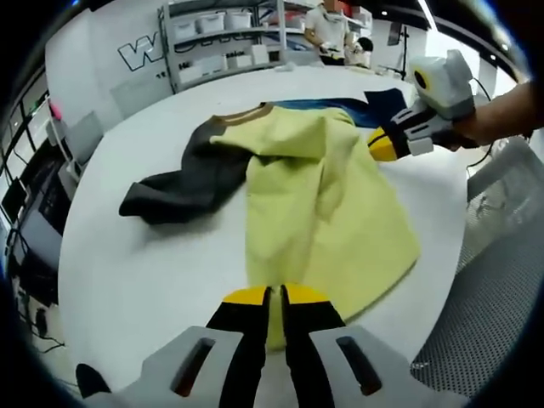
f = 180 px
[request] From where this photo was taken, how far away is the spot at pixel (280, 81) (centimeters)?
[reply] 61.8 cm, roughly.
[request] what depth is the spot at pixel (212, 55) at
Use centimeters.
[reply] Around 184.9 cm.
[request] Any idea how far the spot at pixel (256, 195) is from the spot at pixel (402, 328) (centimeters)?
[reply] About 18.4 cm.
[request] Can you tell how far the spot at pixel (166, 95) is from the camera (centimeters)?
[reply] Depth: 180.8 cm.
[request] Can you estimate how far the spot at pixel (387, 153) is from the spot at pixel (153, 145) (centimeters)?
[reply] It comes to 42.2 cm.
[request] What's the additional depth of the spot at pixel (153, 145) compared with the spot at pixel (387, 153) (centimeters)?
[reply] 12.1 cm, approximately.
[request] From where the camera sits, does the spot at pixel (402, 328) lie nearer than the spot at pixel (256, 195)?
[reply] yes
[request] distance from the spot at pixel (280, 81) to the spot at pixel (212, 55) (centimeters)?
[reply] roughly 227.4 cm
